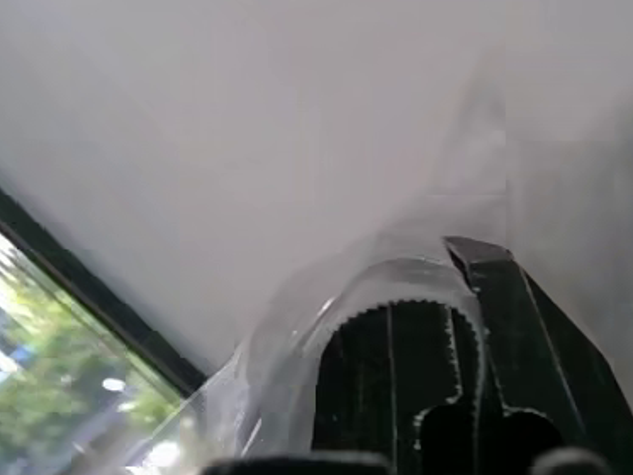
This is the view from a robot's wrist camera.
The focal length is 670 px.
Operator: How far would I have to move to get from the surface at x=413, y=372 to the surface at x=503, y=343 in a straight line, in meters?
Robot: ~0.011 meters
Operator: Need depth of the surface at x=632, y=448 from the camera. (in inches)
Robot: ~2.5 inches
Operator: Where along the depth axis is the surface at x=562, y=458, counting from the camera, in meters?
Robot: ~0.062 meters
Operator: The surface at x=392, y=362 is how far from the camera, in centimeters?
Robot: ~7.1 centimeters
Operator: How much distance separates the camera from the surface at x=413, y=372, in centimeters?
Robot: ~6.9 centimeters
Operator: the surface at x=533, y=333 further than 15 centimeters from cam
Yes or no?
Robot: no
